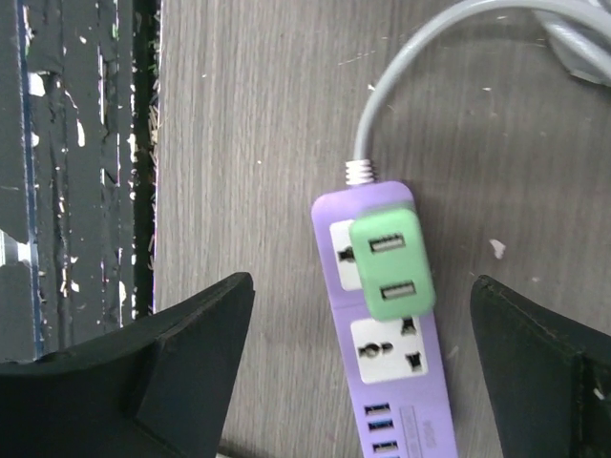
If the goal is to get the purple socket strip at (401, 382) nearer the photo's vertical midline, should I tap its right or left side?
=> Right
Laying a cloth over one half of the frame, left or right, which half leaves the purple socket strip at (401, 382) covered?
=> Right
